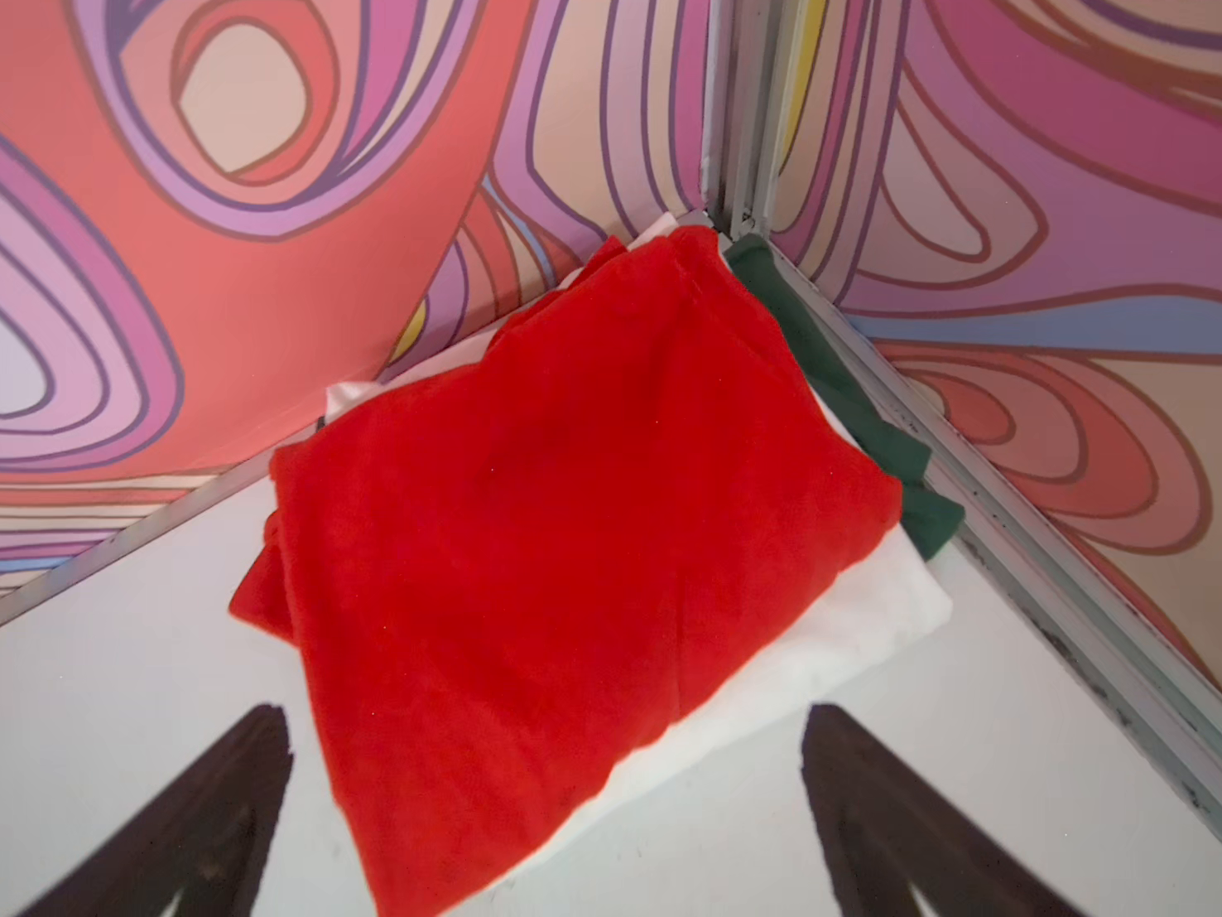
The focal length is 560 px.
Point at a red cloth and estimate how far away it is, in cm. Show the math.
Pixel: (555, 528)
Opposite edges: (315, 718), (795, 362)
Size in the image = sqrt((795 - 315)^2 + (718 - 362)^2) = 598 px
Real size: about 23.5 cm
Distance from the camera = focal length * real size / size in the image = 560 * 23.5 / 598 = 22.0 cm
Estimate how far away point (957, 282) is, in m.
0.28
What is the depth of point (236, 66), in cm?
24.6
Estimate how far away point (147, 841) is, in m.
0.07
